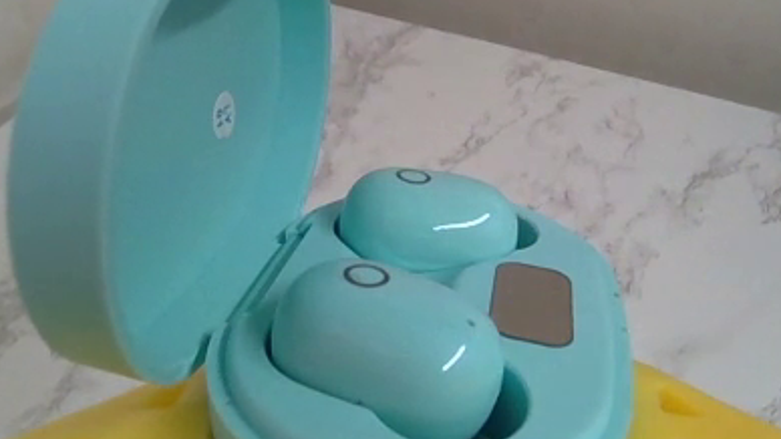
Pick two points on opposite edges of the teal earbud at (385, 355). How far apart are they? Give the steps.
Real span ≈ 1.2 cm
Edge pixels: (360, 404), (425, 279)
Apparent span = √((425 − 360)² + (404 − 279)²) = 141 px
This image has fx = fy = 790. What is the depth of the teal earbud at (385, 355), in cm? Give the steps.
Distance = focal length × real span / apparent span = 790 × 1.2 / 141 = 6.7 cm
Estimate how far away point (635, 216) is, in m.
0.555
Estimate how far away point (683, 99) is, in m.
0.669
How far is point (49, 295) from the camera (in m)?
0.061
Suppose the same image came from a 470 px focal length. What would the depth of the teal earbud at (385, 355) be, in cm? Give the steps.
Distance = focal length × real span / apparent span = 470 × 1.2 / 141 = 4.0 cm
